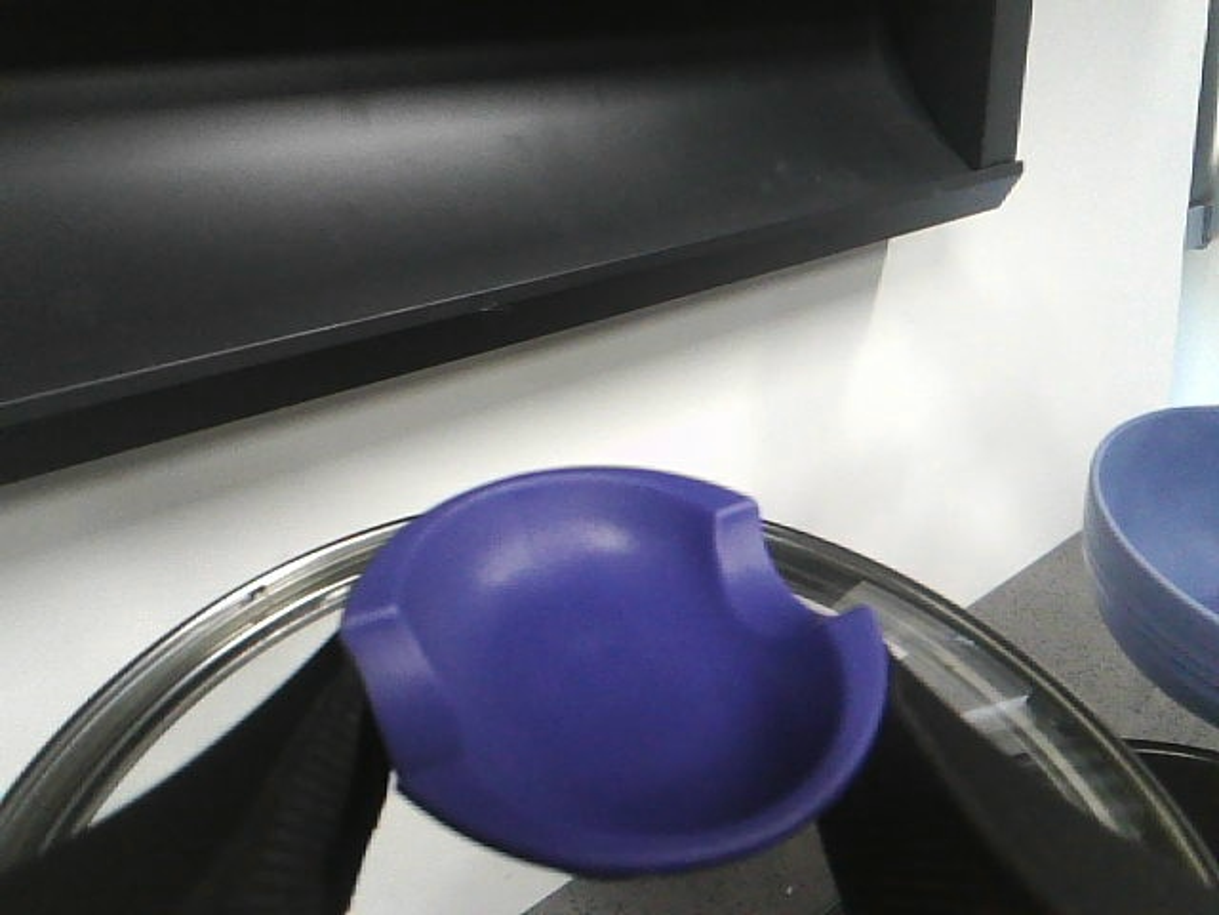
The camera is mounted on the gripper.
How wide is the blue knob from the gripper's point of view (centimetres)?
5.7 cm
